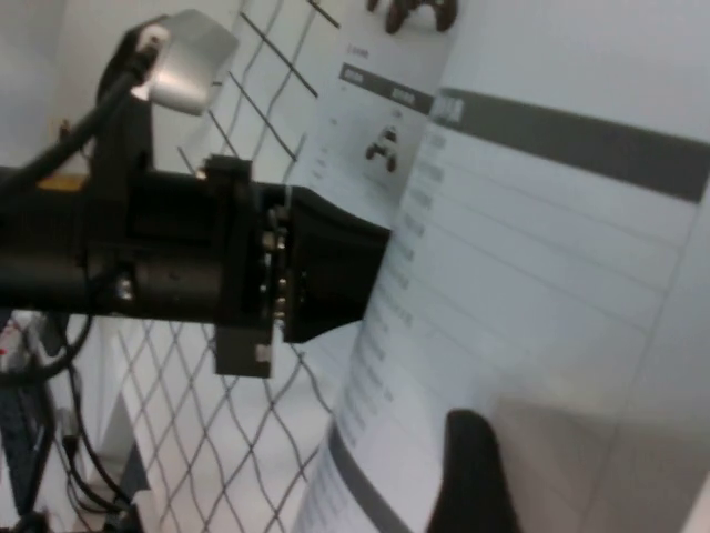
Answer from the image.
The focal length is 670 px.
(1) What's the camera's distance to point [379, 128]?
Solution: 34.1 cm.
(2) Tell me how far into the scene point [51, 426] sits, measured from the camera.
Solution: 80.0 cm.
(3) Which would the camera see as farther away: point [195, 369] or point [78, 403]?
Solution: Point [78, 403].
